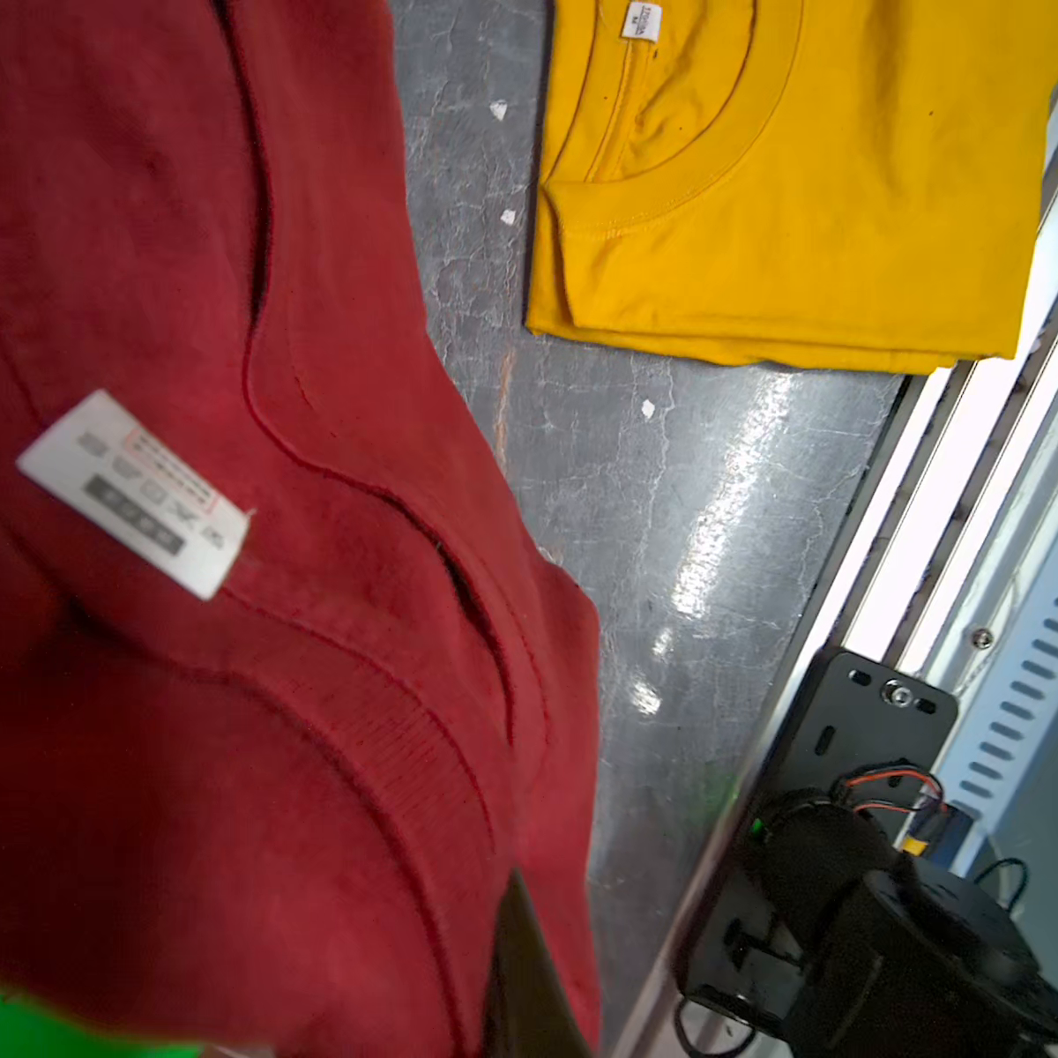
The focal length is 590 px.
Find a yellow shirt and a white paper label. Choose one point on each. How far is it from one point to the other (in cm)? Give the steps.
Yellow shirt: pixel (795, 163), depth: about 27.8 cm
White paper label: pixel (95, 460), depth: about 7.0 cm
Gap in the image plane: about 25.6 cm
Depth gap = 27.8 - 7.0 = 20.8 cm
Total distance = sqrt(gap in the image plane^2 + depth gap^2) = sqrt(25.6^2 + 20.8^2) = 33.0 cm
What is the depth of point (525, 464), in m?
0.31
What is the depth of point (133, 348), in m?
0.08
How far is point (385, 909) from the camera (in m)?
0.06
